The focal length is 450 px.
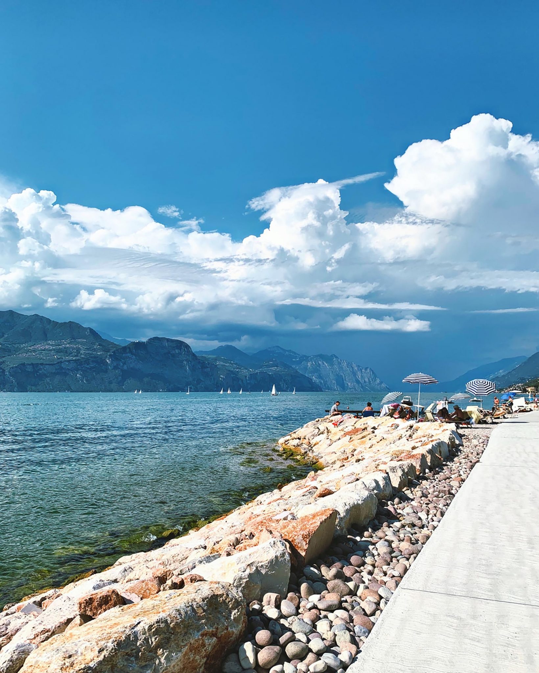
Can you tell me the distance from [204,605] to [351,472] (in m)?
9.43

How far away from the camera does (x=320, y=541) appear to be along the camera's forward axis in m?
5.49

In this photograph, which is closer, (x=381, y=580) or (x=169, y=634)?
(x=169, y=634)

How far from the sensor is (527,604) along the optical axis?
14.0 feet

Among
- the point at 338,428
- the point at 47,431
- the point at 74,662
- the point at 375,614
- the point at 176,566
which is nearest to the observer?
the point at 74,662

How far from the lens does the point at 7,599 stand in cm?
836

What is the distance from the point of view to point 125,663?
9.52 feet

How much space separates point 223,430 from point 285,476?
2093 cm

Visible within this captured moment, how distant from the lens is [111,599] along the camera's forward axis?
3965mm

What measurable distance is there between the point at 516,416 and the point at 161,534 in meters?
29.2

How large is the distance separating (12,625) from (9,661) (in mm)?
1827

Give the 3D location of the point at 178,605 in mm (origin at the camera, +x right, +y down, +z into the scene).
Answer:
(-685, 2022, 3367)

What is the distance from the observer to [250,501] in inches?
602

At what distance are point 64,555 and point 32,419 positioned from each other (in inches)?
1906

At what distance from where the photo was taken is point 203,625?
3.37 meters

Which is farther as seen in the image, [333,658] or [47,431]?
[47,431]

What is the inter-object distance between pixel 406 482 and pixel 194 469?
13971mm

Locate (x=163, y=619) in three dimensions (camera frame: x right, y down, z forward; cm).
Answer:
(-75, 201, 318)

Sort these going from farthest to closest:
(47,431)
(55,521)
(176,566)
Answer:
(47,431) → (55,521) → (176,566)

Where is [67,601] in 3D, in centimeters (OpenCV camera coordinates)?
(-221, 291, 491)

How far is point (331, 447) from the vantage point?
24766mm

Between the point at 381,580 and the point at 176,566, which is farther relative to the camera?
the point at 176,566

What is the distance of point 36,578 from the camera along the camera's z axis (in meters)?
9.24
